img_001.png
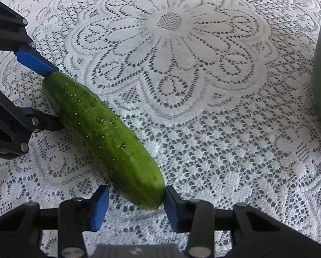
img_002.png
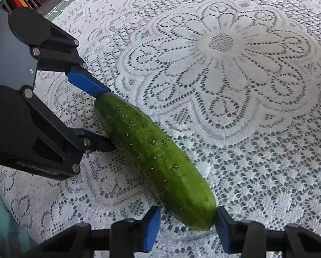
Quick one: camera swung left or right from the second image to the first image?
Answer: Right.
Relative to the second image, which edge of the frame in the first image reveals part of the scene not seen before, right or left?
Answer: Right.
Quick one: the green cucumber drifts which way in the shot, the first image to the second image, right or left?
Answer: Right.
